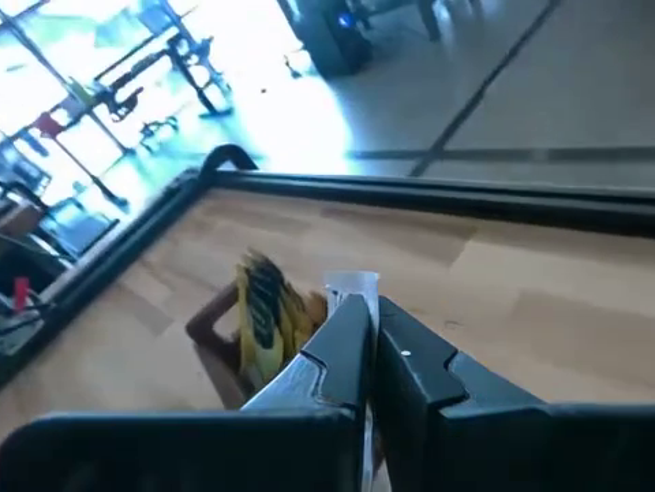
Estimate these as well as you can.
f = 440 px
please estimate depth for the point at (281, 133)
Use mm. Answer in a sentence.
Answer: The z-distance from the camera to the point at (281, 133) is 3245 millimetres.
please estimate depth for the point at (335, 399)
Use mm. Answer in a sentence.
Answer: The z-distance from the camera to the point at (335, 399) is 59 millimetres.
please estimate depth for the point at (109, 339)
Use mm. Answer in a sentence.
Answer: The z-distance from the camera to the point at (109, 339) is 489 millimetres.
